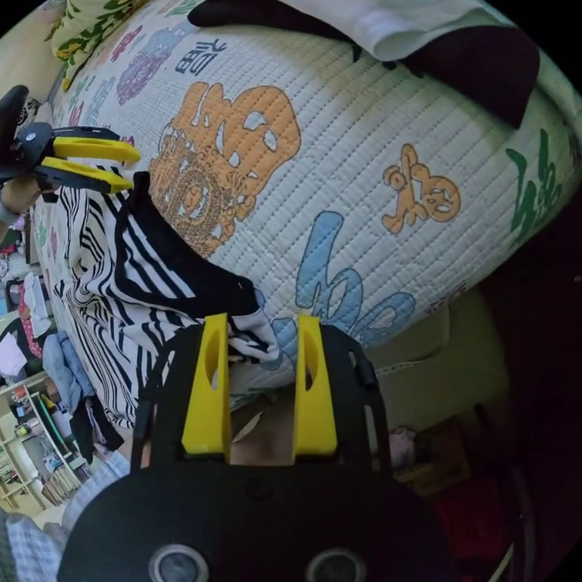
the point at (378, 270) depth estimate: 13.8 centimetres
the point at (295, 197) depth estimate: 14.0 centimetres
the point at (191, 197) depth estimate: 17.3 centimetres
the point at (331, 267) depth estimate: 14.3 centimetres
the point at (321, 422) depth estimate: 6.3 centimetres
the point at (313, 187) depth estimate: 13.5 centimetres
